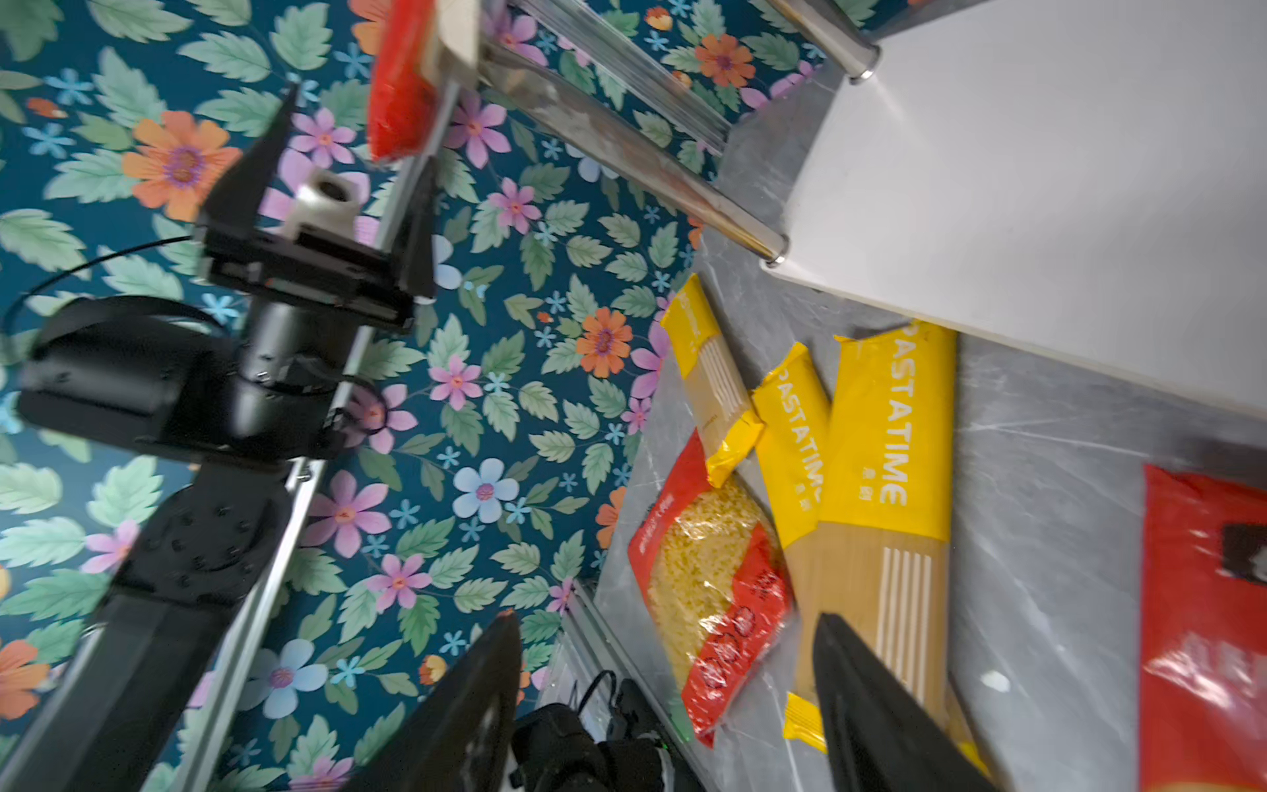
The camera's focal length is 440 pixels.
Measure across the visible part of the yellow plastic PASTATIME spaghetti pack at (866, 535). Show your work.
True span ≈ 12.8 cm
Edges: (778, 533), (949, 537)
Span in pixels = √((949 − 778)² + (537 − 533)²) = 171 px
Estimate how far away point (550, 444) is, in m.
0.685
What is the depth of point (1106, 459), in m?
0.235
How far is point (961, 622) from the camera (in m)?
0.268
